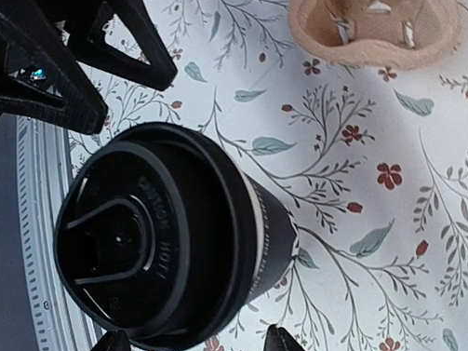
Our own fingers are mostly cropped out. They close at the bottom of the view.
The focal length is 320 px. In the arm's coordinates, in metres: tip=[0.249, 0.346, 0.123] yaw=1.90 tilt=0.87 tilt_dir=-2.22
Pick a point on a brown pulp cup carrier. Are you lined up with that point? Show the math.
Brown pulp cup carrier: at (359, 12)
Spot straight below the gripper: (194, 344)
Gap right in the image ≈ 0.077 m
Gap up in the image ≈ 0.189 m
Image right, in the arm's axes = (cos(yaw), sin(yaw)) = (cos(1.90), sin(1.90)) = (-0.323, 0.946)
Image up, in the arm's axes = (-sin(yaw), cos(yaw)) = (-0.946, -0.323)
Move = gap right · image right + gap up · image up = 0.077 · (-0.323, 0.946) + 0.189 · (-0.946, -0.323) = (-0.204, 0.012) m
Target = tip + move = (0.249, 0.346) + (-0.204, 0.012) = (0.045, 0.358) m
Length of the move = √((-0.204)² + 0.012²) = 0.204 m
Lined up (within 0.02 m)? 0.204 ≥ 0.02, so no
